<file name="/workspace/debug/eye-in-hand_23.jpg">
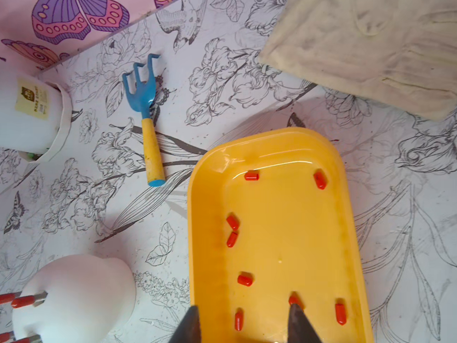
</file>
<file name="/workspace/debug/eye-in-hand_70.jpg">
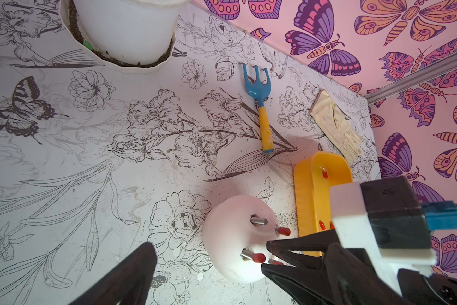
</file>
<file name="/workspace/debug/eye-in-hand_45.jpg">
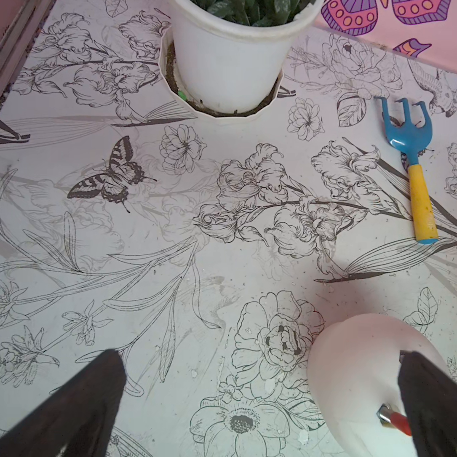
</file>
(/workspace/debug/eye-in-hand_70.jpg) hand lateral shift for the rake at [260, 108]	4.3 centimetres right.
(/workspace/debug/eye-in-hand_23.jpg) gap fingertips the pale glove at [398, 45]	30.5 centimetres.
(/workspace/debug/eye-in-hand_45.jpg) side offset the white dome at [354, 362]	7.4 centimetres right.
